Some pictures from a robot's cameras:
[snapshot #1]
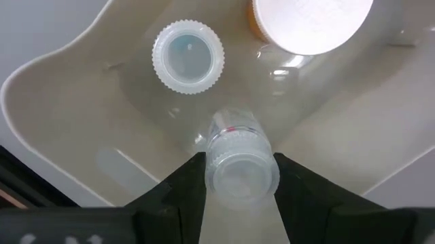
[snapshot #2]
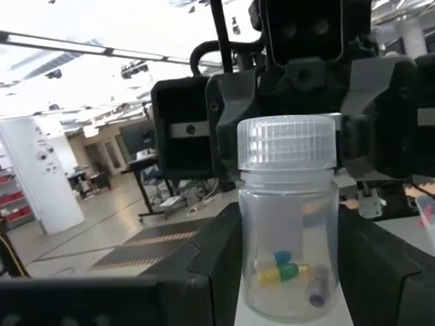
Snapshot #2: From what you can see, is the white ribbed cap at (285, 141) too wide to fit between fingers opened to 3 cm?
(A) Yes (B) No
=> B
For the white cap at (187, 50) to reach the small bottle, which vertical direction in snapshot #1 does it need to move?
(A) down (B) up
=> A
